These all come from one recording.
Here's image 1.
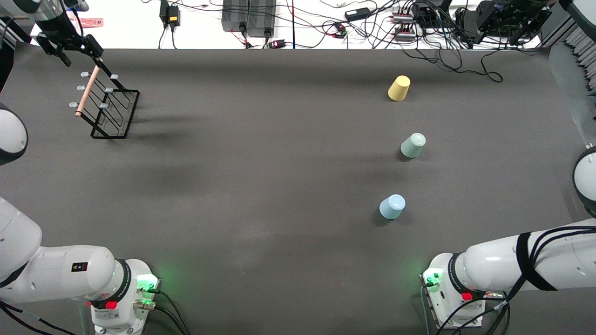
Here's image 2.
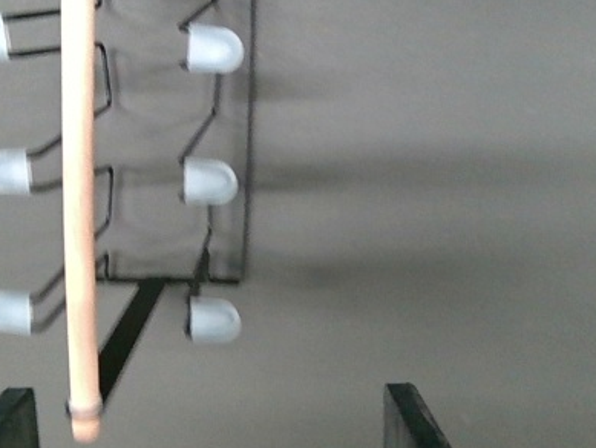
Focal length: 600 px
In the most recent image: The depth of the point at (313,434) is 498 millimeters.
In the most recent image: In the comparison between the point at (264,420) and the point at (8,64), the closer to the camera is the point at (8,64).
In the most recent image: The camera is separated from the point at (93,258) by 262 millimeters.
